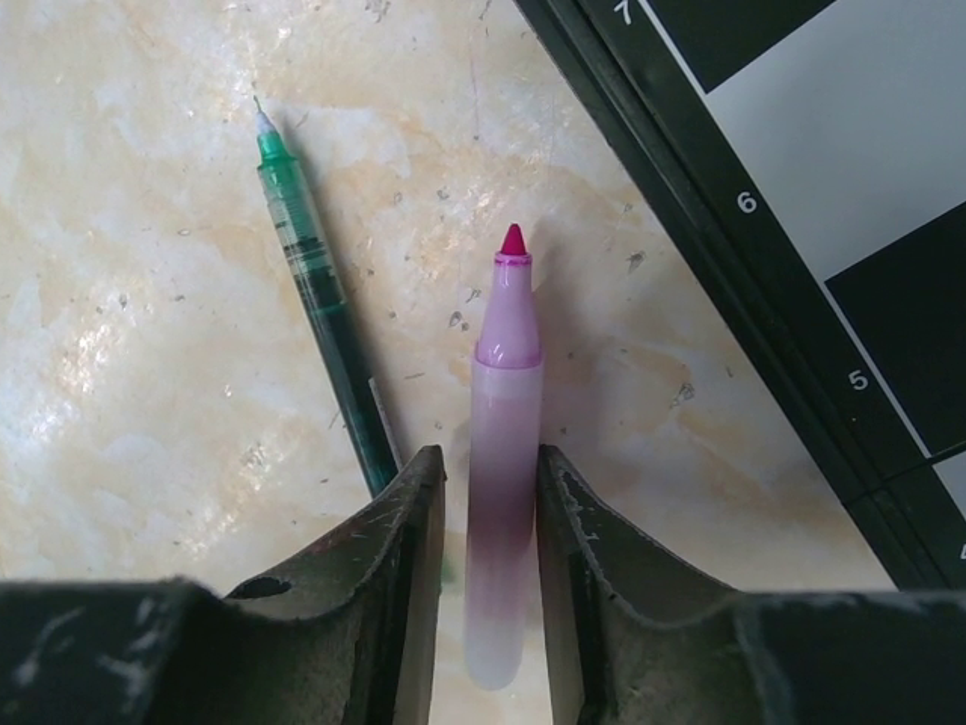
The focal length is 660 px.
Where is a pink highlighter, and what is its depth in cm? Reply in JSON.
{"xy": [497, 567], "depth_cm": 14.5}
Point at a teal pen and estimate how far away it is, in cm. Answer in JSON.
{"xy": [298, 225], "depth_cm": 14.2}
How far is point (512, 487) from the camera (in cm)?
13.8
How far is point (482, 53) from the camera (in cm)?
12.8
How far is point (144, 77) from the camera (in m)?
0.149
